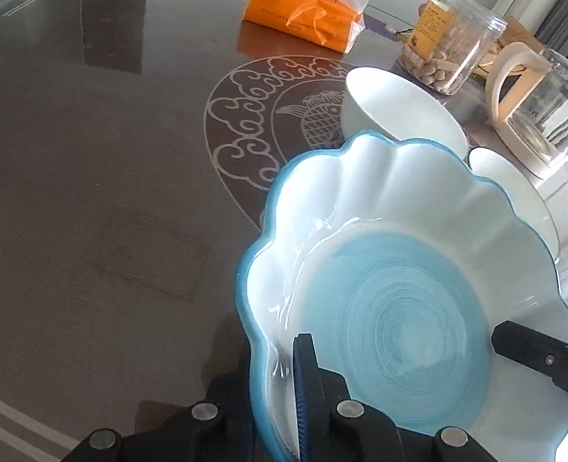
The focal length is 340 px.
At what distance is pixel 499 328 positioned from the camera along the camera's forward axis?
0.149 meters

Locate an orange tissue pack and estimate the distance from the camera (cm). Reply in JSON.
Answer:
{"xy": [305, 15], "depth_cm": 36.4}

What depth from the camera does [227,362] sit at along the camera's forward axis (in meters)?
0.156

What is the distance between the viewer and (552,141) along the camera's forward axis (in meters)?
0.401

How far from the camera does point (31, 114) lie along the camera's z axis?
8.07 inches

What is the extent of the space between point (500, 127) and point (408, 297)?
17.22 inches

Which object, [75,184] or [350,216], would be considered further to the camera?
[75,184]

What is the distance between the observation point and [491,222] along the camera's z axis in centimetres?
16.4

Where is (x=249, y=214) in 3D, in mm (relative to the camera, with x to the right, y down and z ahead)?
(-22, -10, 210)

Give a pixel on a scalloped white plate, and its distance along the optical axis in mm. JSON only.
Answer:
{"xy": [387, 266], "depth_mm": 161}

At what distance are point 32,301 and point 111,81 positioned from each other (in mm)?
203

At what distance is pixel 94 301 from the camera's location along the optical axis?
151mm

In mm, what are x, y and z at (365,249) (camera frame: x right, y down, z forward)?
(40, 9, 162)

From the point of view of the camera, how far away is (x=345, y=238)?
0.160m

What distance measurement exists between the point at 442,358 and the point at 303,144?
18.8 cm

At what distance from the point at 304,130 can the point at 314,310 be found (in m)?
0.181

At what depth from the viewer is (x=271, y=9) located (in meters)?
0.361

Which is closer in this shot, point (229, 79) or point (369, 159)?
point (369, 159)

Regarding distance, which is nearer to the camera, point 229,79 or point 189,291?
point 189,291

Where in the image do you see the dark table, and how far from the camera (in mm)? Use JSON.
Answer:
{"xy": [55, 157], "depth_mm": 191}
